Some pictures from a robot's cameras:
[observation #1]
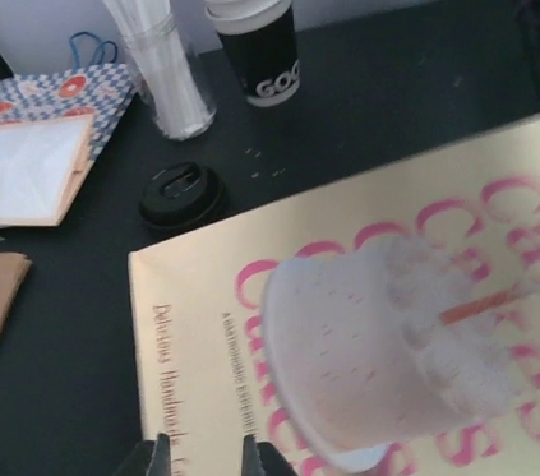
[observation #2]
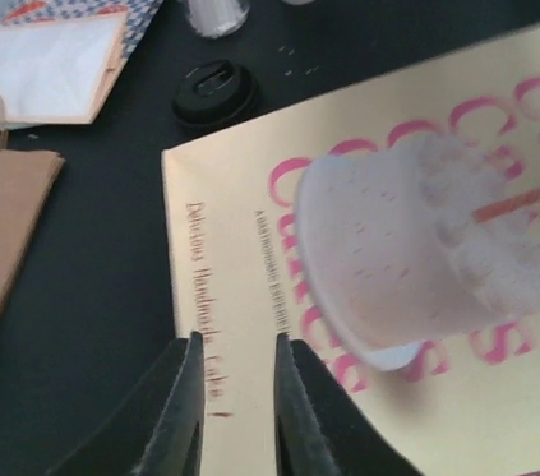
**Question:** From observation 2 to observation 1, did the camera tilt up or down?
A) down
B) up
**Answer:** B)

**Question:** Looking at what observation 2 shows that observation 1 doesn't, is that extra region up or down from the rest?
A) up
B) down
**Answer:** B)

